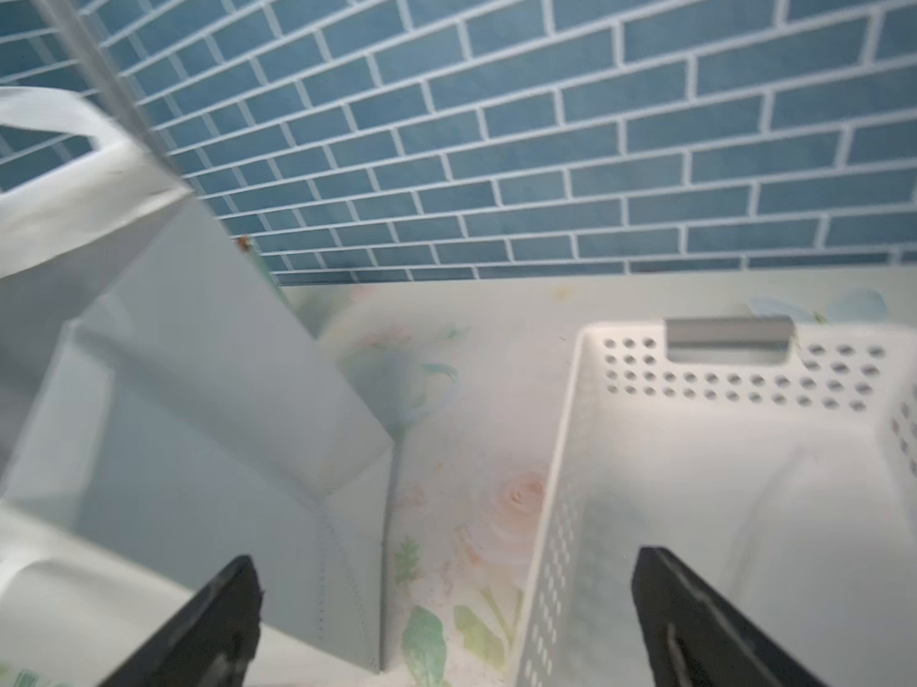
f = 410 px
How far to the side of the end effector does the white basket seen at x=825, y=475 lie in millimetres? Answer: right 269 mm
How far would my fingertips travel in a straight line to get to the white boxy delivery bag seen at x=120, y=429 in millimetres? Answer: 153 mm
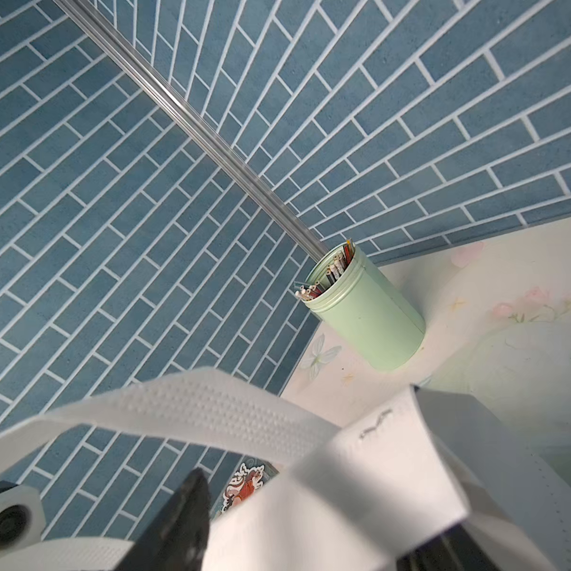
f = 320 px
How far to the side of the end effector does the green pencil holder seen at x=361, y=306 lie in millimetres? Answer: right 91 mm
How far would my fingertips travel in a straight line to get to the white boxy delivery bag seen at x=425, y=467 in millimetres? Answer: 38 mm
